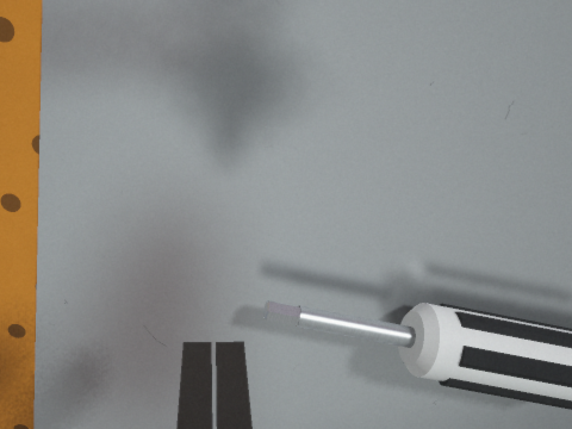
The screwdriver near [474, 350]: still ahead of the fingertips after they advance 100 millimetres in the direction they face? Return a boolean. False
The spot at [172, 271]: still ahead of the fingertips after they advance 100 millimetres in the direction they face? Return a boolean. False
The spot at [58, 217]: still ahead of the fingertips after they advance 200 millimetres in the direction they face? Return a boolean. False
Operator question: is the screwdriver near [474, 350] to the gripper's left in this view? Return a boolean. False
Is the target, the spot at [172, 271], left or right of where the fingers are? Left.
